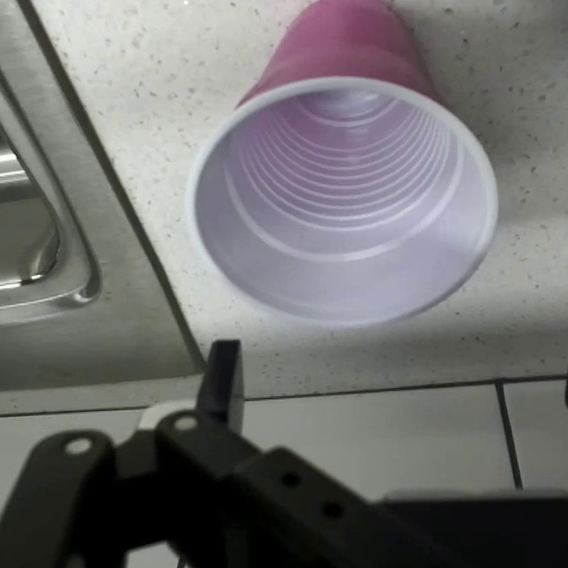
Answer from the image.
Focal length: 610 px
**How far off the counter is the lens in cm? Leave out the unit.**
26.4

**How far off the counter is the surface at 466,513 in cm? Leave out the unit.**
22.0

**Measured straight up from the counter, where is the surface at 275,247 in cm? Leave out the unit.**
10.0

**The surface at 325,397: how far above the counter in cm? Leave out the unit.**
0.0

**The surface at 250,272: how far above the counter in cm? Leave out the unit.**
11.6

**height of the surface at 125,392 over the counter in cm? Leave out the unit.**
0.0

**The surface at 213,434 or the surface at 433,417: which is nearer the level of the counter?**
surface at 433,417

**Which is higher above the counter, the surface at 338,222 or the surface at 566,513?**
surface at 566,513

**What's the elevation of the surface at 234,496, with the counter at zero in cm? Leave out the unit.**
21.9

